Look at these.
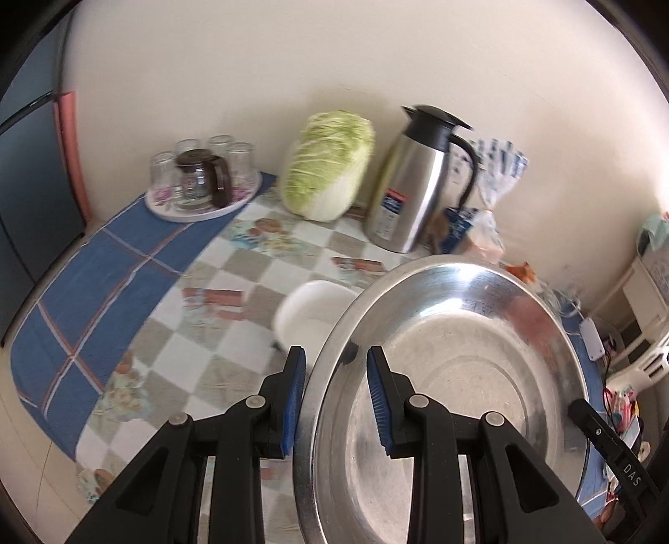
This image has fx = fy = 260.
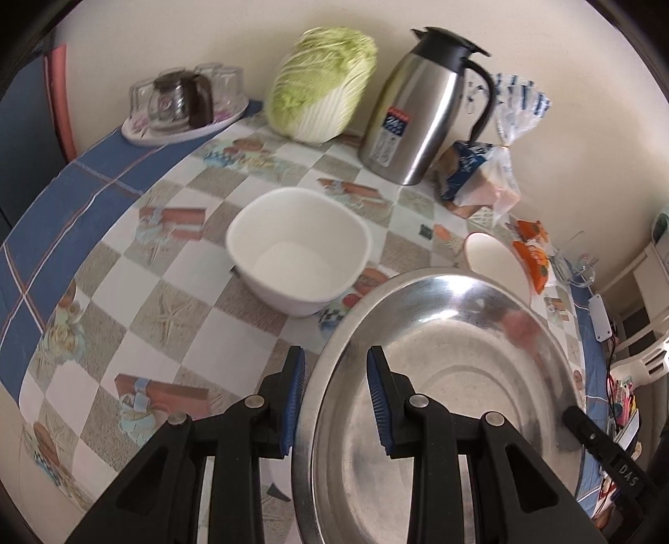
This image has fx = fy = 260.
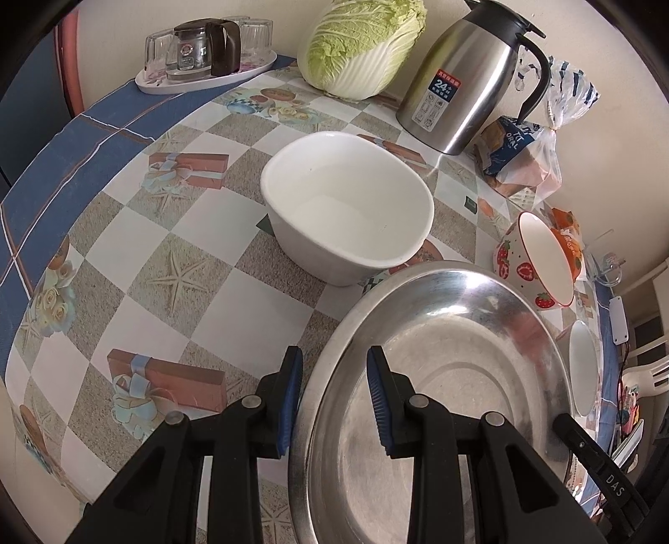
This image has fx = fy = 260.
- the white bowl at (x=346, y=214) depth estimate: 22 centimeters
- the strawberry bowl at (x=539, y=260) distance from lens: 24 centimeters
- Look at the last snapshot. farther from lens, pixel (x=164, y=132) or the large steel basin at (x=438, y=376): pixel (x=164, y=132)
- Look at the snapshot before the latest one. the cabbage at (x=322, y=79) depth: 26 centimeters
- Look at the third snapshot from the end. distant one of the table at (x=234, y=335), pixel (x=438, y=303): the table at (x=234, y=335)
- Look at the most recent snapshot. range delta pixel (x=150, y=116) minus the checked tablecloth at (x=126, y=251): 6 centimeters
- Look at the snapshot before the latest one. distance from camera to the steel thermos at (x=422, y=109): 28 centimeters
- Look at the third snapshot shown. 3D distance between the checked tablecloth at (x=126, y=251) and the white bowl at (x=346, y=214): 19 centimeters
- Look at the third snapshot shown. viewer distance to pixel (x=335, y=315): 18 centimeters
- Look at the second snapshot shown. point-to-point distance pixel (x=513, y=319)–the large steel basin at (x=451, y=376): 7 centimeters
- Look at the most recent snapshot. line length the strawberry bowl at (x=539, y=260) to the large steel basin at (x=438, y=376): 23 centimeters
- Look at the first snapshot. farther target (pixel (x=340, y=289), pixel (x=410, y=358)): pixel (x=340, y=289)
